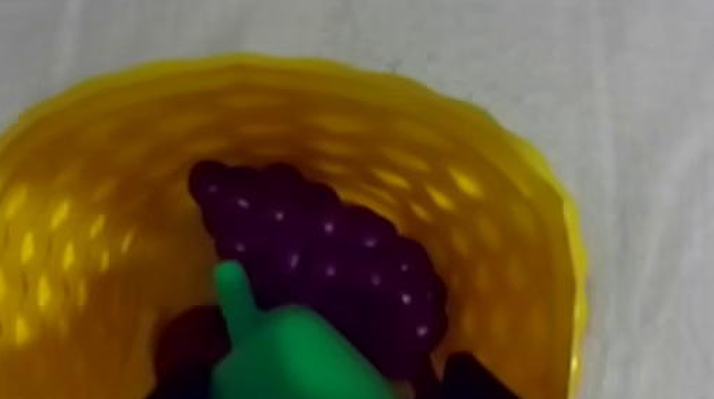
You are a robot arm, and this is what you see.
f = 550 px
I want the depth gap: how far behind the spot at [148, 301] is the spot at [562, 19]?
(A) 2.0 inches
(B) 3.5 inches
A
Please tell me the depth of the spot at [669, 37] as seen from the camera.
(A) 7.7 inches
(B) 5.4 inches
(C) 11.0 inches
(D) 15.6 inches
C
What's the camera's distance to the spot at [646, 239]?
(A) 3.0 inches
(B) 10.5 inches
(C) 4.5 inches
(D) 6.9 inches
B
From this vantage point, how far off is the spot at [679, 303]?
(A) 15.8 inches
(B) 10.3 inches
B
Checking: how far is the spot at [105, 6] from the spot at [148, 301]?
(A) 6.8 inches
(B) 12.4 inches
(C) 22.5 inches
A
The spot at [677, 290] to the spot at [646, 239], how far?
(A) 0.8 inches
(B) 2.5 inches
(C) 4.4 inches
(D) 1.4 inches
D
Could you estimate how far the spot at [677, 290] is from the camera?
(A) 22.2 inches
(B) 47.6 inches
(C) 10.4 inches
C
